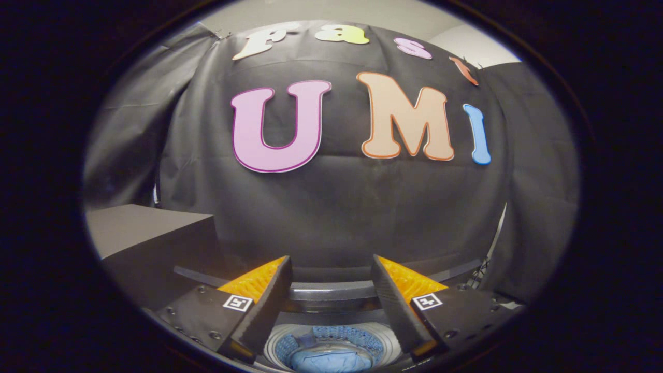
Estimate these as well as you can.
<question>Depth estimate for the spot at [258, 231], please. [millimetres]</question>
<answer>401 mm</answer>
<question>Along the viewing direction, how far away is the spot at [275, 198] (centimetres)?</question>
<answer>39.7 cm</answer>
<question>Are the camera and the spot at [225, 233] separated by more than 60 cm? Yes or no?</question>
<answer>No</answer>
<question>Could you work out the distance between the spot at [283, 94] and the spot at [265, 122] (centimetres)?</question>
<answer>10.6 cm</answer>
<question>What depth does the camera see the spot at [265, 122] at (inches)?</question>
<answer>14.8 in</answer>
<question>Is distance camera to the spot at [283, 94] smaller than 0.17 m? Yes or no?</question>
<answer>No</answer>
